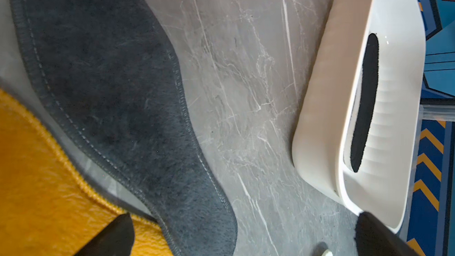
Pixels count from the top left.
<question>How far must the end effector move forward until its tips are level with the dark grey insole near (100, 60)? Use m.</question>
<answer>0.077</answer>
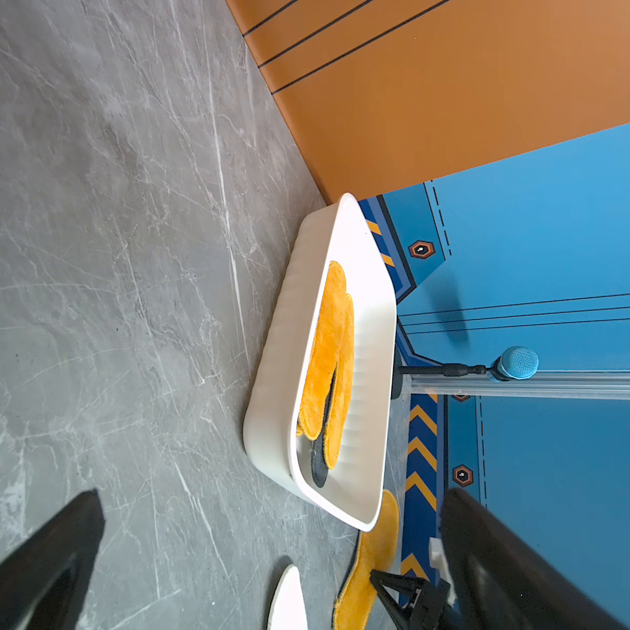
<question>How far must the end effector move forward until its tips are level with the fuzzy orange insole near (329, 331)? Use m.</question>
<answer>0.308</answer>
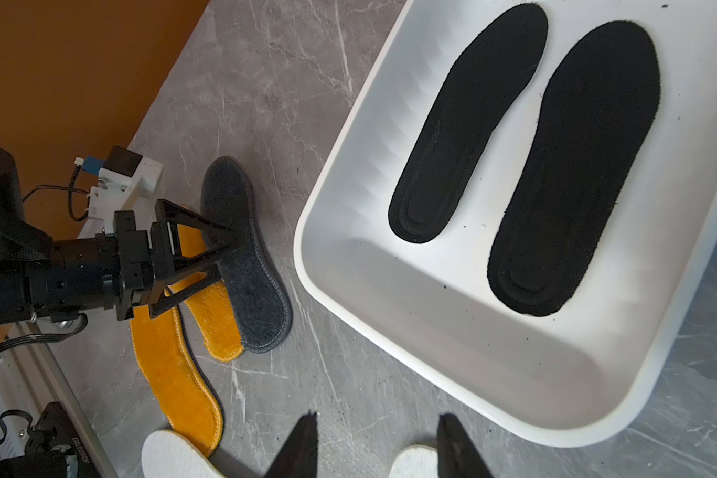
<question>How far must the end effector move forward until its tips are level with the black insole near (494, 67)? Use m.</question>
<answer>0.293</answer>
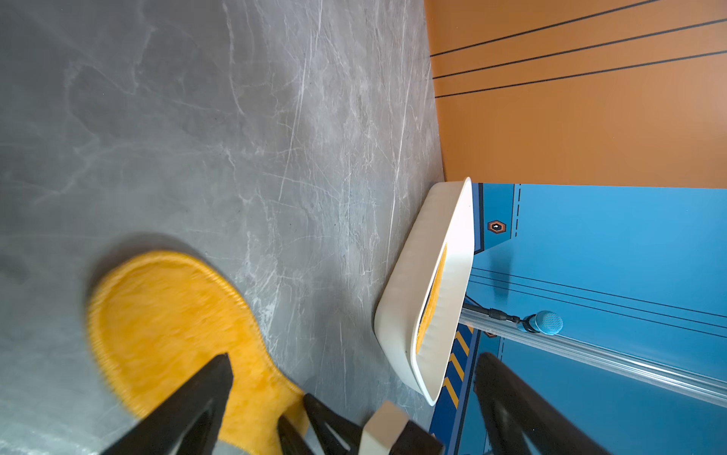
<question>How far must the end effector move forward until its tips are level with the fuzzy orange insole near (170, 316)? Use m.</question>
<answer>0.050</answer>
